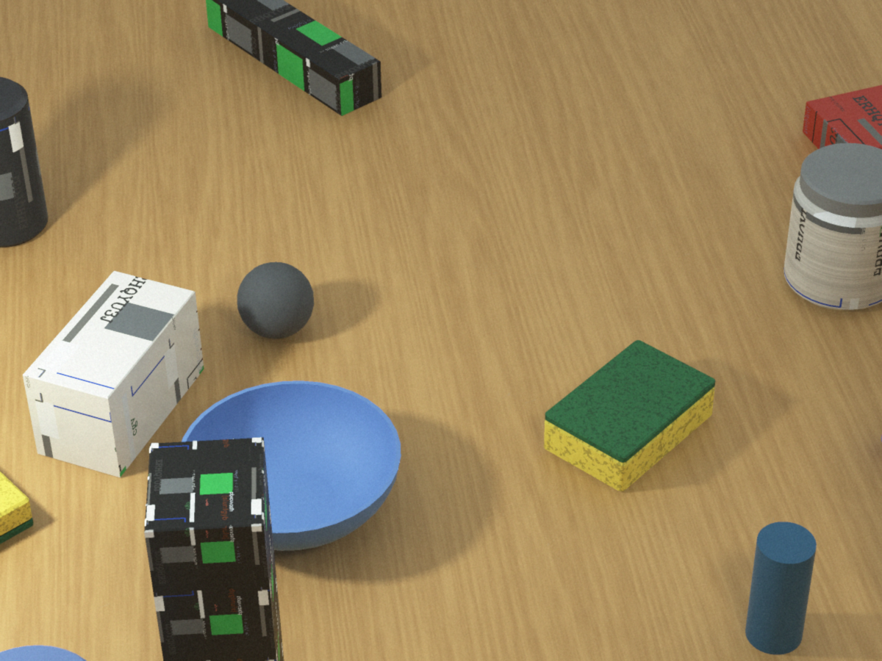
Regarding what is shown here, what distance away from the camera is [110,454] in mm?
1345

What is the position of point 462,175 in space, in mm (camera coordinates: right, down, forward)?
(18, -128, 1633)

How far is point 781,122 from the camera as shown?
5.539ft

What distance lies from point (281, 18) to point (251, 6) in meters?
0.035

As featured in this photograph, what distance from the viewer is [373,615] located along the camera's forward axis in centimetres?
125.7

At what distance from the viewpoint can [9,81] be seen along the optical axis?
4.996 feet

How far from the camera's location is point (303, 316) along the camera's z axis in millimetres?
1446

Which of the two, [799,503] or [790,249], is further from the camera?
[790,249]

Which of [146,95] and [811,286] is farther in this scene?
[146,95]

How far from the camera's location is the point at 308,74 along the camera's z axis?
1715 mm

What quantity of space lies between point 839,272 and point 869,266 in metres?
0.023

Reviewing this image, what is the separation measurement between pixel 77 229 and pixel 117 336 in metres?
0.245

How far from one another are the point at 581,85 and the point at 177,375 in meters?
0.517

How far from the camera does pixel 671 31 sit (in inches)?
71.11

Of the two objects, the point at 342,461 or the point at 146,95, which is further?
the point at 146,95

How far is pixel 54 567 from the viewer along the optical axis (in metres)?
1.292

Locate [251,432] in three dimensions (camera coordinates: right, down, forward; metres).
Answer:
(-0.130, 0.070, 1.361)
